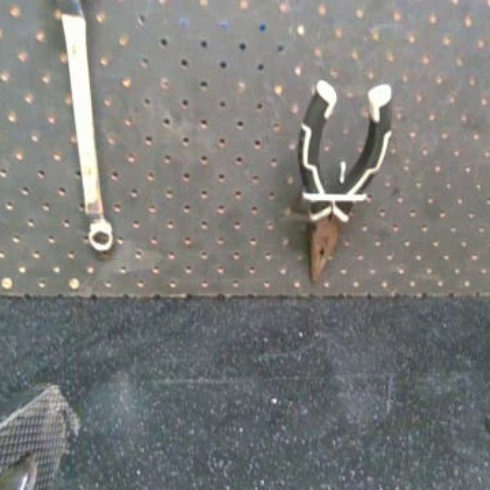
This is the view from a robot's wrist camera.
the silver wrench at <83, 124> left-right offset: 13.9 centimeters left
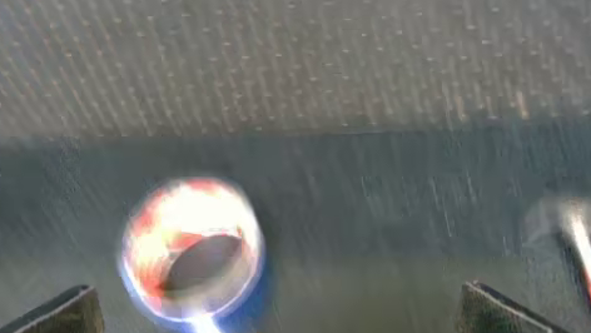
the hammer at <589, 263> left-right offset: 19.7 centimeters right
